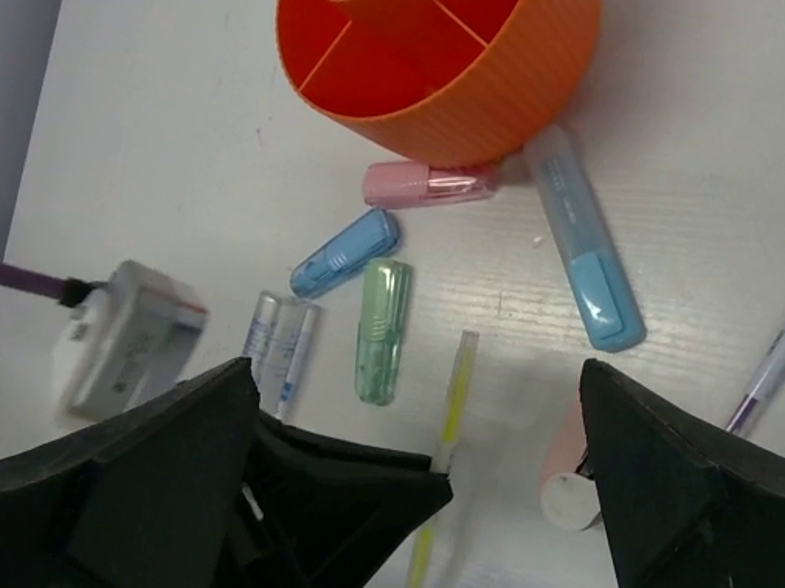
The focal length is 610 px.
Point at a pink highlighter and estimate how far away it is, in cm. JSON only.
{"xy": [393, 185], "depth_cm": 35.8}
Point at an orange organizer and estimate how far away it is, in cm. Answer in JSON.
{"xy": [446, 48], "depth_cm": 27.9}
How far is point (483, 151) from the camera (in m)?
0.30
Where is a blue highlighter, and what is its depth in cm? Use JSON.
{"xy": [598, 278], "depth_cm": 28.2}
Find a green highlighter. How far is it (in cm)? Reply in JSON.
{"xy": [387, 276], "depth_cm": 35.2}
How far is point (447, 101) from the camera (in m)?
0.25
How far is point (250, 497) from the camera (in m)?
0.21
